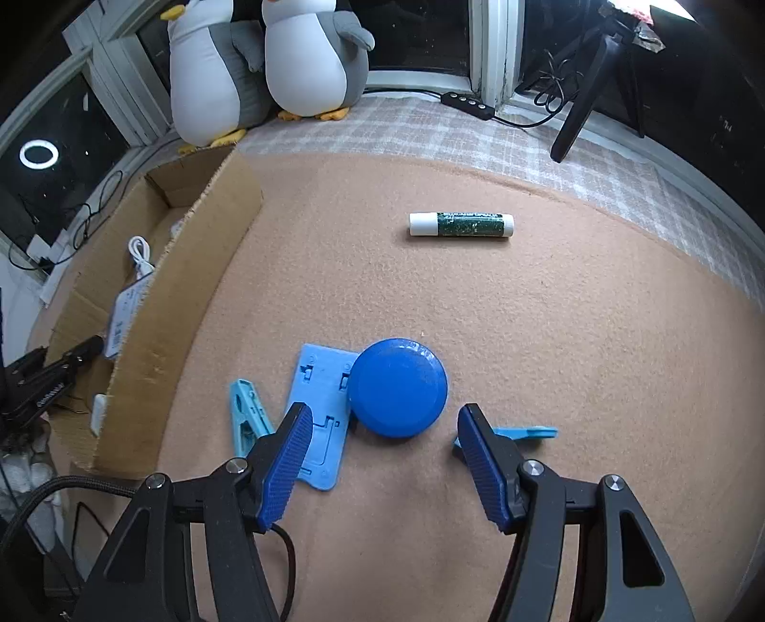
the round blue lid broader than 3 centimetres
yes
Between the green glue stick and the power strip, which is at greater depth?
power strip
